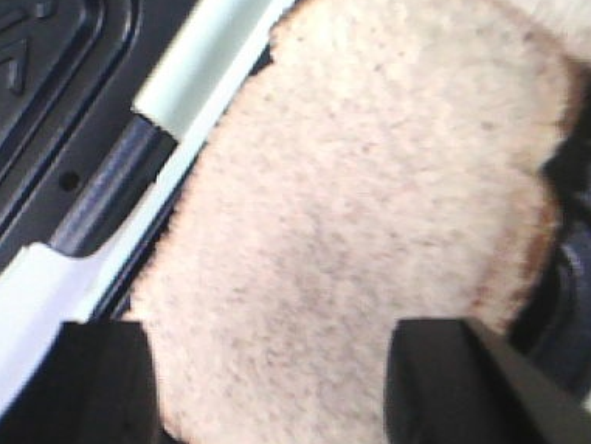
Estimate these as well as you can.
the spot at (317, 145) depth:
20.4 centimetres
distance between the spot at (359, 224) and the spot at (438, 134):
2.9 centimetres
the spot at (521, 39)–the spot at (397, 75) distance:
3.0 centimetres
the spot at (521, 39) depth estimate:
18.2 centimetres
